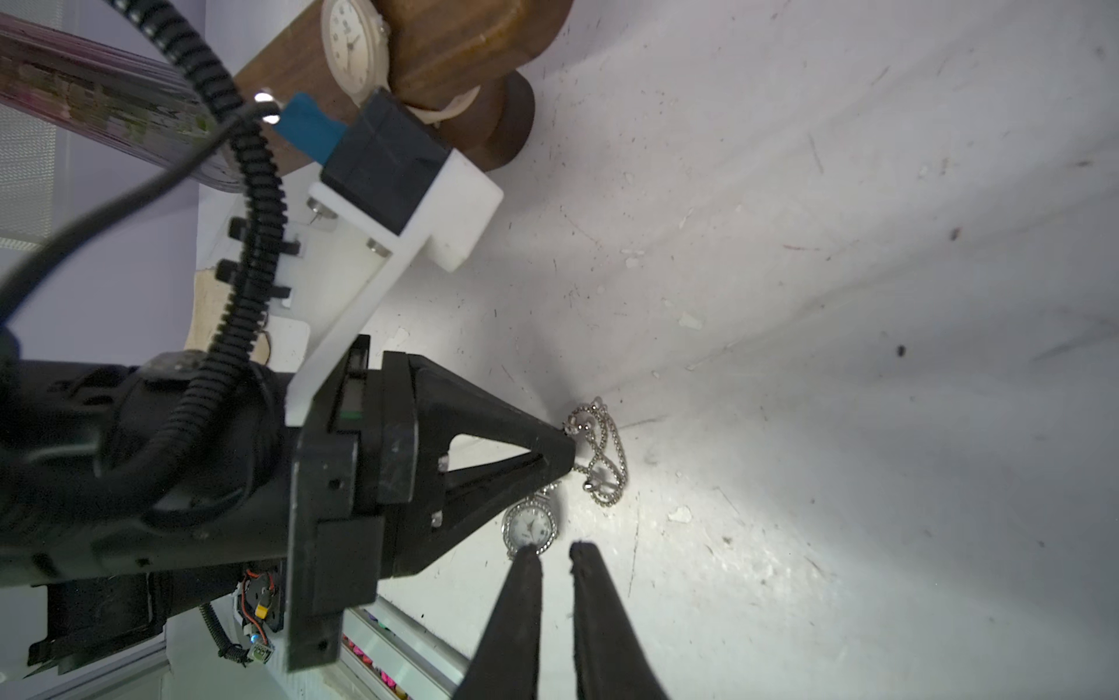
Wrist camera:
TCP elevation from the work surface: 84 mm
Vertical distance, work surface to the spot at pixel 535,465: 24 mm
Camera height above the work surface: 164 mm
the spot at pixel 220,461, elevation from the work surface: 126 mm
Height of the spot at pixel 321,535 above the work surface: 116 mm
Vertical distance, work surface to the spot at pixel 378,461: 105 mm
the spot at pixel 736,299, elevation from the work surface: 0 mm
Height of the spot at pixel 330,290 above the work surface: 107 mm
